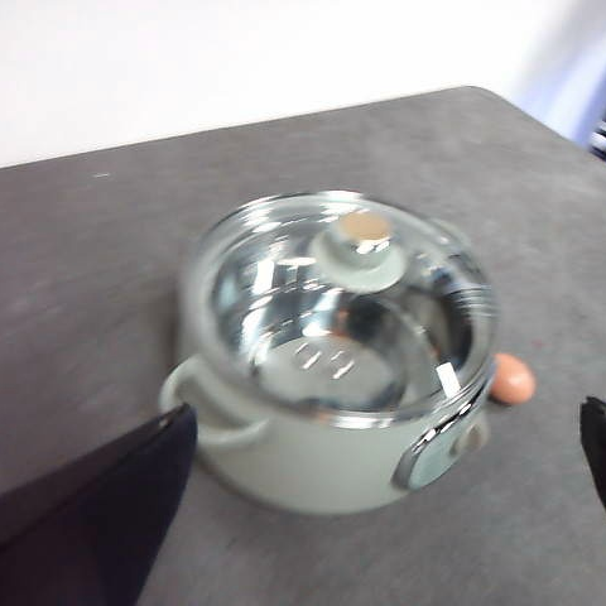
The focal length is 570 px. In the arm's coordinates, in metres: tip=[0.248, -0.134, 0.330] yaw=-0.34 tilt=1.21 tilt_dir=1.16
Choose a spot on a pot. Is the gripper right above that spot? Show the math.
Pot: at (336, 442)
Going straight down, the gripper lands: below the image
Error right in the image ≈ 0.002 m
Error up in the image ≈ 0.128 m
Image right, in the arm's axes = (cos(yaw), sin(yaw)) = (cos(-0.34), sin(-0.34)) = (0.943, -0.333)
Image up, in the arm's axes = (-sin(yaw), cos(yaw)) = (0.333, 0.943)
Move = error right × image right + error up × image up = 0.002 × (0.943, -0.333) + 0.128 × (0.333, 0.943) = (0.045, 0.120) m
Goal = tip + move = (0.248, -0.134) + (0.045, 0.120) = (0.293, -0.014) m
Distance to move = √(0.045² + 0.120²) = 0.128 m
Lined up (within 0.02 m)? 0.128 ≥ 0.02, so no
